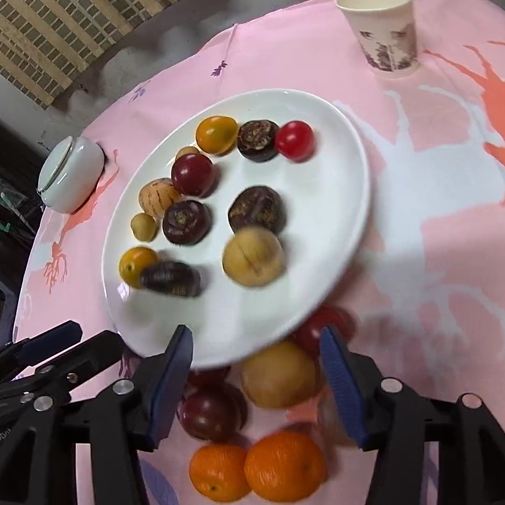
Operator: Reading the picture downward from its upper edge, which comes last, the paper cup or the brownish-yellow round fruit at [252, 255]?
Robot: the brownish-yellow round fruit
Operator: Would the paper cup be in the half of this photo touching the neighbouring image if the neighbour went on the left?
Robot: no
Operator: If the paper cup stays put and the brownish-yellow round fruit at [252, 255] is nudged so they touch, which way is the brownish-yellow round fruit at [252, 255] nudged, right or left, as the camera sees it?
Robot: right
